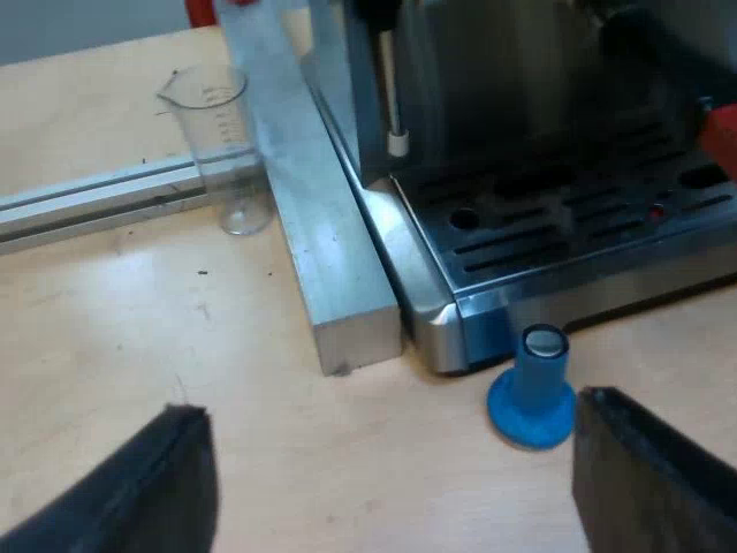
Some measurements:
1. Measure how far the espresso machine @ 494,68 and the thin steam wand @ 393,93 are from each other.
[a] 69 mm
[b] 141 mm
a
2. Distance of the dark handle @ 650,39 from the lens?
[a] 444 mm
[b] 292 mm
b
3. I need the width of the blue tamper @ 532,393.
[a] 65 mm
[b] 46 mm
b
